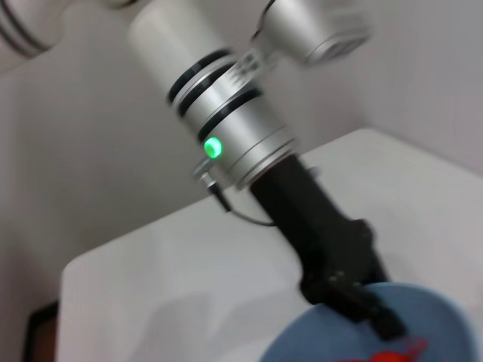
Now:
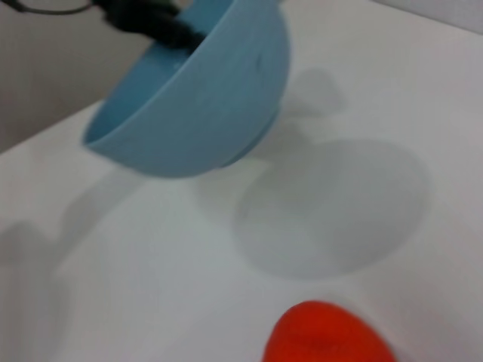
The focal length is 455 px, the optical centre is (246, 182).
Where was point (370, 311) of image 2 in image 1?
out of view
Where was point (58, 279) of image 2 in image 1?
out of view
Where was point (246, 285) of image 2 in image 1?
out of view
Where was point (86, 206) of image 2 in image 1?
[176, 305]
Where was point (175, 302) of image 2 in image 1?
out of view
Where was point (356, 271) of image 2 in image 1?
out of view
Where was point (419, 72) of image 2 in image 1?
[466, 217]
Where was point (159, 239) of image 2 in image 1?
[243, 342]
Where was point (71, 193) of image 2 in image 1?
[161, 292]
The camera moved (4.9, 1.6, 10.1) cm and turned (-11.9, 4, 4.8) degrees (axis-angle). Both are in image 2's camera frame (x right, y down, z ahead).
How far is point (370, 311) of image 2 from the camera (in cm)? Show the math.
Same point in image 1: out of view, so can't triangulate
Estimated depth: about 28.3 cm
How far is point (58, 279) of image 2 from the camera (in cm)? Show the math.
Same point in image 1: out of view, so can't triangulate
Estimated depth: about 41.1 cm
